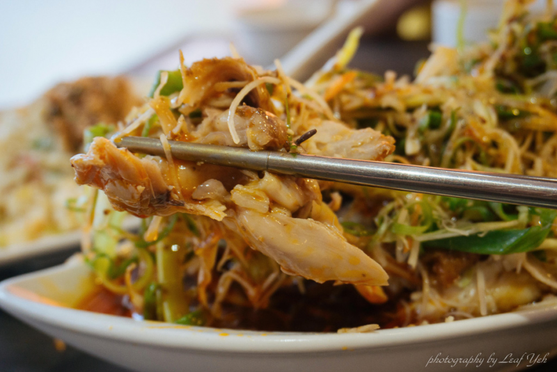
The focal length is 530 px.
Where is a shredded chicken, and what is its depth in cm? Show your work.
Location: (238, 189)
Endpoints: (97, 137), (386, 276)
Size in the image = sqrt((386 - 97)^2 + (276 - 137)^2) = 321 px
Real size ≈ 7.5 cm
Depth = focal length * real size / size in the image = 530 * 7.5 / 321 = 12.4 cm
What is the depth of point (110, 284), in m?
0.179
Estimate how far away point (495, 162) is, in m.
0.165
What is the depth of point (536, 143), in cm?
17.1
